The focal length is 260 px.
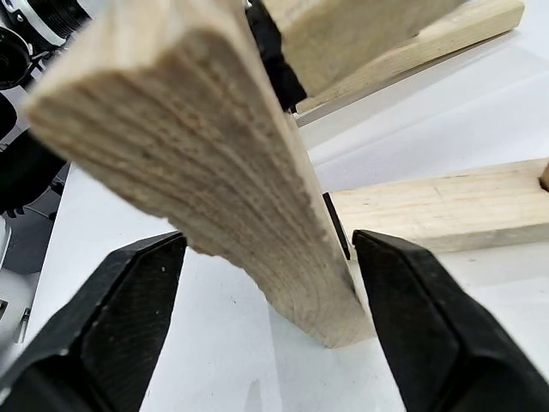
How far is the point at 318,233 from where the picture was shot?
0.230 feet

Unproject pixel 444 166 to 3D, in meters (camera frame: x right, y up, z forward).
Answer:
(0.110, 0.036, 0.167)

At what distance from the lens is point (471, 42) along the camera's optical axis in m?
0.221

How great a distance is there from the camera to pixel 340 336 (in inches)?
4.70

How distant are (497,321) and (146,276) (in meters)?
0.084

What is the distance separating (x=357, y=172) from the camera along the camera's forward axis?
7.35 inches

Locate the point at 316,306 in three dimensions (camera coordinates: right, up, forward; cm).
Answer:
(1.6, -3.1, 9.4)

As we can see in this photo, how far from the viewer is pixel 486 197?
12.8cm

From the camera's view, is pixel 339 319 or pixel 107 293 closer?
pixel 107 293

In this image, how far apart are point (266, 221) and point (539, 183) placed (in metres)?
0.147

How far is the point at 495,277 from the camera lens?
4.88 inches

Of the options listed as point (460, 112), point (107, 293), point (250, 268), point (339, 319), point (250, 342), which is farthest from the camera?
point (460, 112)

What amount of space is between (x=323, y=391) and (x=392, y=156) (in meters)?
0.153

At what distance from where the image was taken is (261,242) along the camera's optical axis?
6.8 centimetres

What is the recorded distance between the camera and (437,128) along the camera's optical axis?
0.186 metres

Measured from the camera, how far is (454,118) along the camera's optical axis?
0.612ft

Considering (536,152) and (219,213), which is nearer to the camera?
(219,213)

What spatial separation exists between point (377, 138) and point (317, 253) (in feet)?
0.516

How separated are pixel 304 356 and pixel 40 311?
0.231 meters

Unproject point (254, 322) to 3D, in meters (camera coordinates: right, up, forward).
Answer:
(-0.010, -0.058, 0.150)

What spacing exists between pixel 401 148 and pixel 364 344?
135mm

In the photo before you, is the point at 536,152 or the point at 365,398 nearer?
the point at 365,398

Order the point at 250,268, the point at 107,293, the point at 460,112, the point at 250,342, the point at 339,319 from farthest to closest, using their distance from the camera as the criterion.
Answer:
1. the point at 460,112
2. the point at 250,342
3. the point at 339,319
4. the point at 250,268
5. the point at 107,293
